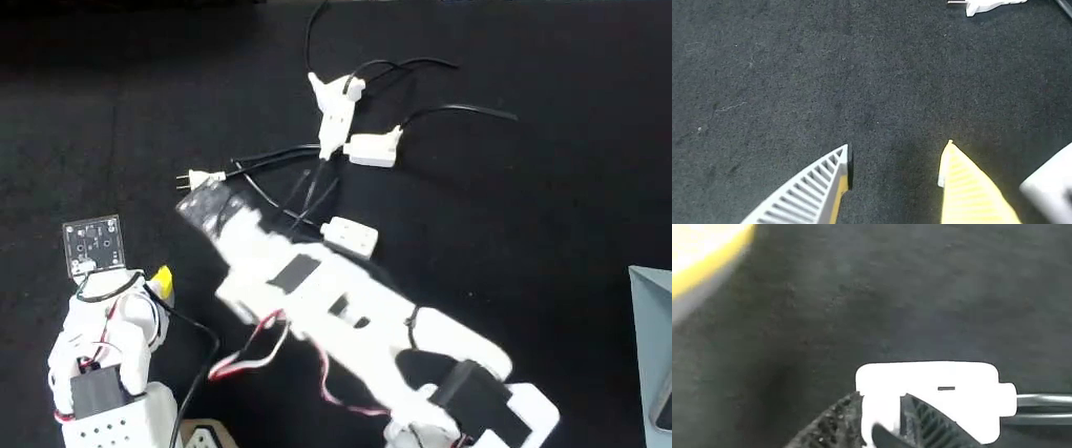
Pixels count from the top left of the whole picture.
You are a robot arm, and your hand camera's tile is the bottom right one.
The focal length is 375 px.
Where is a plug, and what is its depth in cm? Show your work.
Position in the image: (937, 399)
Edge pixels: (862, 407), (1016, 399)
Apparent size = sqrt((1016 - 862)**2 + (407 - 399)**2) = 154 px
Physical size ~ 5.4 cm
Distance from the camera = focal length * physical size / apparent size = 375 * 5.4 / 154 = 13.1 cm
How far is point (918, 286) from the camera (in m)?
0.145
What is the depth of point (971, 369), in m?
0.131
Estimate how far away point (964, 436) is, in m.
0.106
